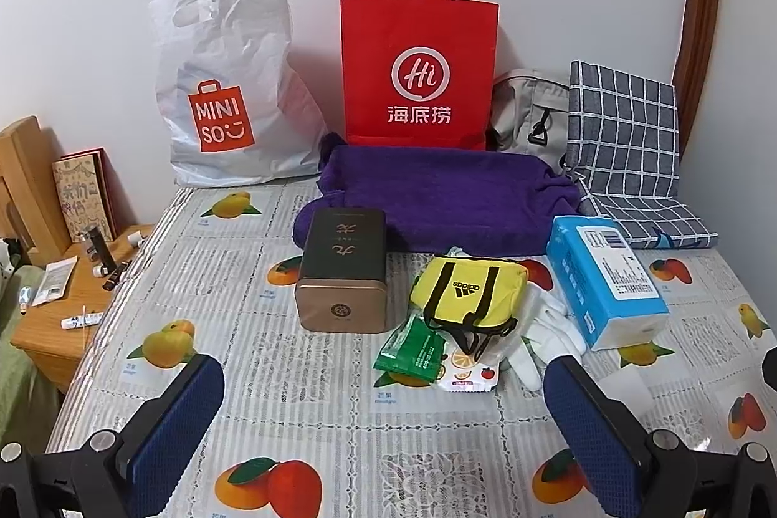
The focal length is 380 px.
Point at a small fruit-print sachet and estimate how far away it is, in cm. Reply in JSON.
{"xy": [469, 370], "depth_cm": 31.7}
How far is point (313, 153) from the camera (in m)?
0.57
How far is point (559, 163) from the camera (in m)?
0.59
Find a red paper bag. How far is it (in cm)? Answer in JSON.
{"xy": [419, 65], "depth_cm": 51.3}
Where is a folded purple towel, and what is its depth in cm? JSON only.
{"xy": [435, 202], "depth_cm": 53.4}
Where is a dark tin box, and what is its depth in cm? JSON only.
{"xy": [343, 273], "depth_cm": 33.8}
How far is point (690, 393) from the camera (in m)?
0.29
